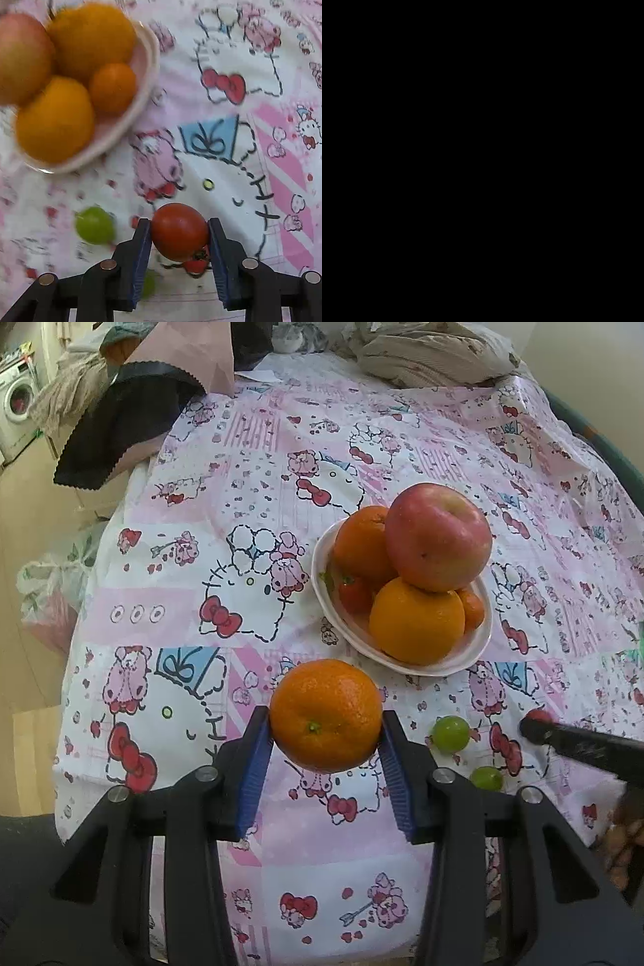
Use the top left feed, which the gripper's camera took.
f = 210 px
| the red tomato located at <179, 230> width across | 0.032 meters. |
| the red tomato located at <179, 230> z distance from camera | 0.109 meters. |
